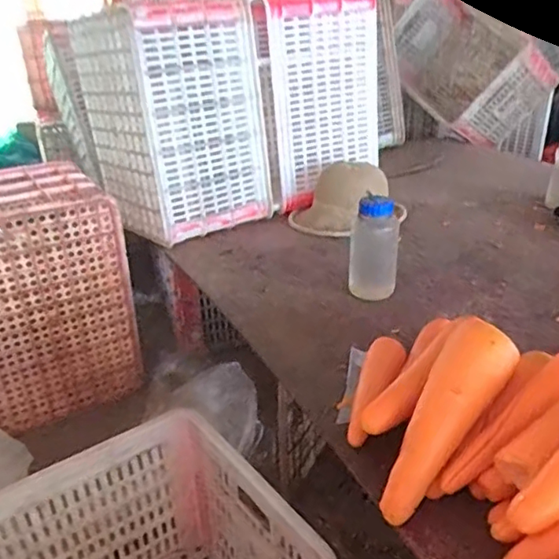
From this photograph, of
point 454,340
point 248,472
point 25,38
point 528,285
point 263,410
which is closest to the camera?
point 454,340

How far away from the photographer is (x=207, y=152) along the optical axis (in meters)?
1.260

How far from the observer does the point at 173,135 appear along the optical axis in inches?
47.02

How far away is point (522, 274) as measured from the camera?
1055mm

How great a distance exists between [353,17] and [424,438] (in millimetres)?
1045

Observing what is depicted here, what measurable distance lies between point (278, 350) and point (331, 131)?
70.3 cm

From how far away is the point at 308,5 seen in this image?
1.263m

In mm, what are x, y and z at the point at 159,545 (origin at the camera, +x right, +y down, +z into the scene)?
(-191, 424, 905)

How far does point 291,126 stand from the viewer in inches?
52.34

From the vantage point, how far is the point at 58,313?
115.6 cm

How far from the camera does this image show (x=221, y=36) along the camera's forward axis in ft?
3.967

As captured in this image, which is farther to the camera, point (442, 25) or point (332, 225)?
point (442, 25)

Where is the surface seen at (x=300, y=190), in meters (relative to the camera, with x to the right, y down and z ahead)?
(0.050, -0.211, 1.380)

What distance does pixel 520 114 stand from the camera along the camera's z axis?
6.094 feet

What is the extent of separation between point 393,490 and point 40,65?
1.643 metres

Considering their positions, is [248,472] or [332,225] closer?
[248,472]

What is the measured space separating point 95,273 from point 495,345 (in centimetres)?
82.3

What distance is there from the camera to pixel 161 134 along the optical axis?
1175mm

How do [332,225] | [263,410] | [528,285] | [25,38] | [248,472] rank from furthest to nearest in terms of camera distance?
[25,38]
[332,225]
[263,410]
[528,285]
[248,472]

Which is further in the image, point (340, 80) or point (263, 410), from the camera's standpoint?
point (340, 80)

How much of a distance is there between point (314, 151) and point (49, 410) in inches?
32.99

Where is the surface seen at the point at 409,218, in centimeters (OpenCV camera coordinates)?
(29.4, -13.9, 131.7)

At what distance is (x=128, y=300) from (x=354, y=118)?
26.99 inches
